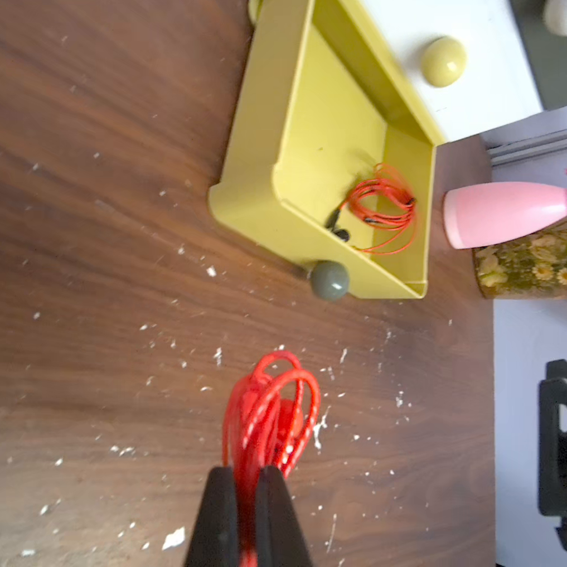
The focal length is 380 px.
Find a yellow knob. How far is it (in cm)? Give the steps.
Pixel: (443, 63)
Edges: (428, 47), (460, 76)
Span in the image = √((460 - 428)² + (76 - 47)²) = 43 px
Actual span ≈ 2.8 cm
Distance from the camera = focal length × actual span / span in the image = 380 × 2.8 / 43 = 24.7 cm
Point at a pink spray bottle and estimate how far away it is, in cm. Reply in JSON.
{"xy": [495, 212], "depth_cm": 50.4}
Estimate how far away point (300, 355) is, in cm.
29.3
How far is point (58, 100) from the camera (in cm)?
18.3
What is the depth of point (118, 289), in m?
0.19
